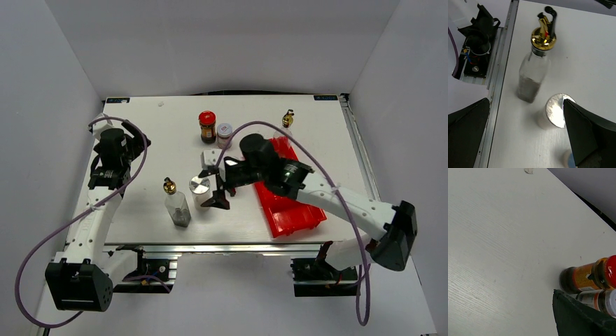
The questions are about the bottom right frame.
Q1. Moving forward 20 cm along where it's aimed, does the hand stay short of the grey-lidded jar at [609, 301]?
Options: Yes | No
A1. No

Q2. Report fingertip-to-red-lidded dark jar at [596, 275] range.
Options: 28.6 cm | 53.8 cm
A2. 28.6 cm

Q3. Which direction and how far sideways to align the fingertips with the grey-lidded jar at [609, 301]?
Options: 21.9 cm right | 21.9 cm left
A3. 21.9 cm right

